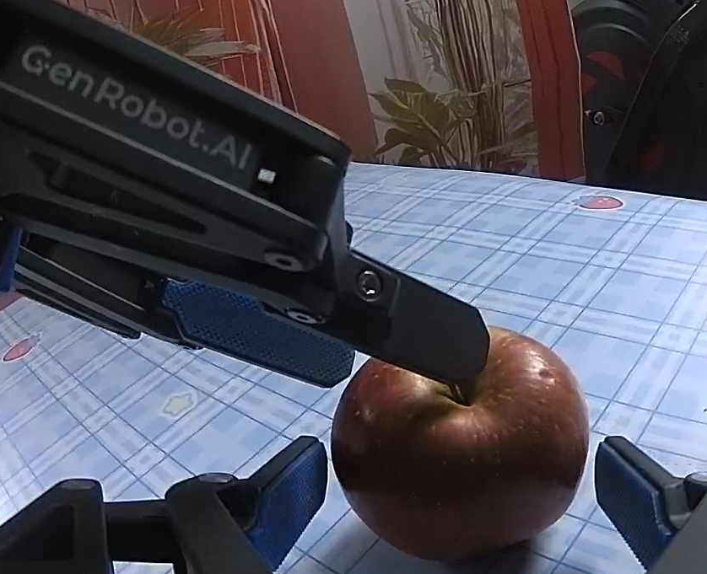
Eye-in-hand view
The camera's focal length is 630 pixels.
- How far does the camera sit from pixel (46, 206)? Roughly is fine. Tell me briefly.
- Around 10 cm.
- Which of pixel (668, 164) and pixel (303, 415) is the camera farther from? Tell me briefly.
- Pixel (668, 164).
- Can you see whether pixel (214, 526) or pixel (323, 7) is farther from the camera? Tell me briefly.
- Pixel (323, 7) is more distant.
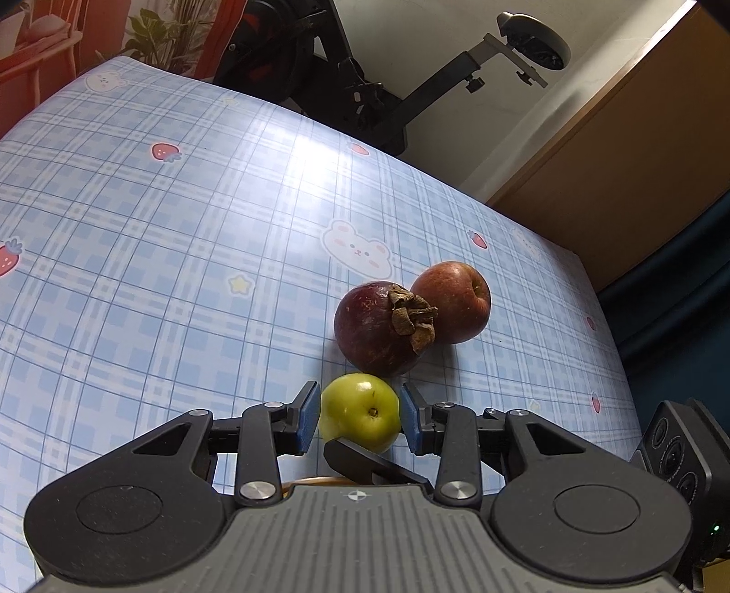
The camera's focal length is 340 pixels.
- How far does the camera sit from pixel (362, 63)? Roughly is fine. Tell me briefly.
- Around 100 cm.
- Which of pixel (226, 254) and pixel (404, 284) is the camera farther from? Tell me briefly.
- Pixel (404, 284).
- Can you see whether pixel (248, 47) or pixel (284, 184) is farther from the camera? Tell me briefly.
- Pixel (248, 47) is more distant.
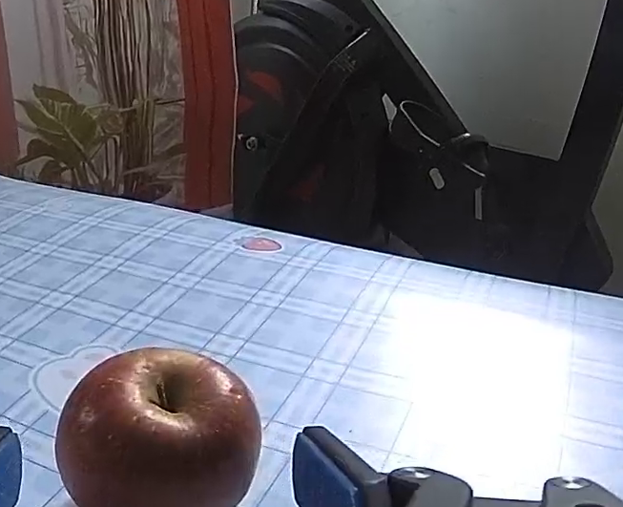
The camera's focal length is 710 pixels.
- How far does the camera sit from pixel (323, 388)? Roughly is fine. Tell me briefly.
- Around 31 cm.
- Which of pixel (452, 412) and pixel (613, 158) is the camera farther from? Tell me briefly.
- Pixel (613, 158).
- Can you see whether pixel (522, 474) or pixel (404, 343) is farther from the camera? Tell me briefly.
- Pixel (404, 343) is more distant.
